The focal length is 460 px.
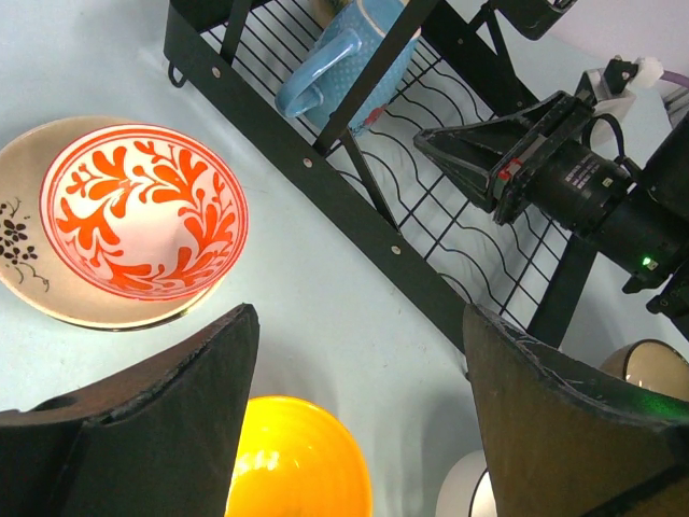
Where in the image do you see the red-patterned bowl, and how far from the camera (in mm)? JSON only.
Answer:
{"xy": [146, 210], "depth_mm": 323}

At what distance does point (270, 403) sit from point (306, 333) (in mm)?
84

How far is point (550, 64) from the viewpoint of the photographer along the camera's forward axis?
67.6 centimetres

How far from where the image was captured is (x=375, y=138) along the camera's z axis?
44.4 centimetres

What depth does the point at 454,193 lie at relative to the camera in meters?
0.468

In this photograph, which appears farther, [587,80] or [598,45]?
[598,45]

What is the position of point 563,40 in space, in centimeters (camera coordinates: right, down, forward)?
(35.0, -34.8, 71.9)

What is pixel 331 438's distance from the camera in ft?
0.988

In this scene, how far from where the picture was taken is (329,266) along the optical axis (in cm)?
39.5

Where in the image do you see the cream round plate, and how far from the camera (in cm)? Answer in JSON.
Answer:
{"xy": [12, 215], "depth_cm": 29.5}

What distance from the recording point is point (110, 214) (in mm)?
309

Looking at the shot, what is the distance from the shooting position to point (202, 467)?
101 millimetres

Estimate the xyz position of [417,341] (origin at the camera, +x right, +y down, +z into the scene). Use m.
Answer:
(0.064, 0.074, 0.406)

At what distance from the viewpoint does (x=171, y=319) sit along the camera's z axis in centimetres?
32.0

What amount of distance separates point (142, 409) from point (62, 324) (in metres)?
0.269

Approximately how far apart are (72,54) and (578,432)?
42.7 cm

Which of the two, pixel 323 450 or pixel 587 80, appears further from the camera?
pixel 587 80
